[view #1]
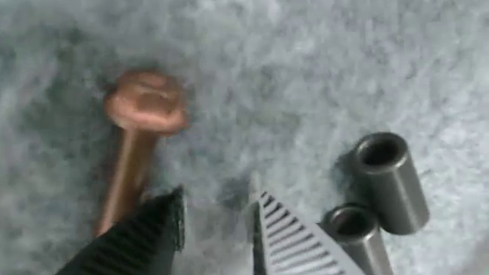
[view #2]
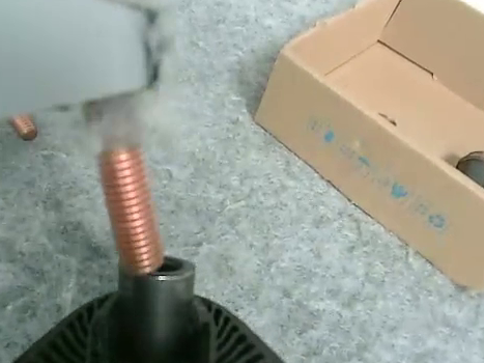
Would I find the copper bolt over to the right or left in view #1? left
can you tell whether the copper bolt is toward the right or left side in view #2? left
